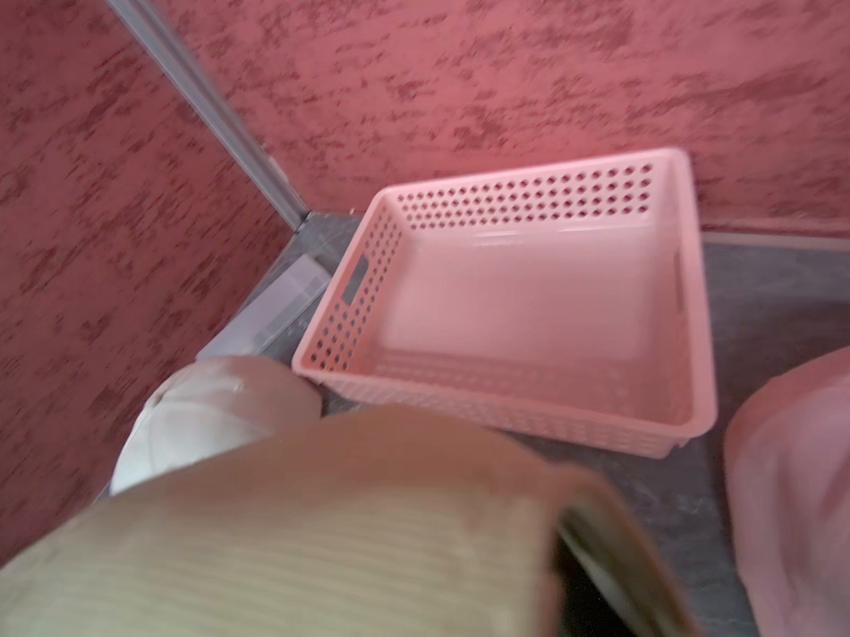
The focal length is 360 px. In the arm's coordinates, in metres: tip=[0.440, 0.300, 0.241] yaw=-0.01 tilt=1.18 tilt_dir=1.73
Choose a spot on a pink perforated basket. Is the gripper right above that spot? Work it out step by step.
Pink perforated basket: at (514, 306)
Going straight down, the gripper lands at: (553, 586)
Offset right in the image ≈ 0.006 m, after correcting for the viewing angle (in raw pixels, the point is left of the landing spot)
Offset up in the image ≈ 0.232 m
Image right, in the arm's axes = (cos(yaw), sin(yaw)) = (cos(-0.01), sin(-0.01)) = (1.000, -0.010)
Image up, in the arm's axes = (-sin(yaw), cos(yaw)) = (0.010, 1.000)
Move = offset right × image right + offset up × image up = 0.006 × (1.000, -0.010) + 0.232 × (0.010, 1.000) = (0.008, 0.232) m
Target = tip + move = (0.440, 0.300) + (0.008, 0.232) = (0.448, 0.532) m
Distance to move = √(0.008² + 0.232²) = 0.232 m
Lined up (within 0.02 m)? 0.232 ≥ 0.02, so no
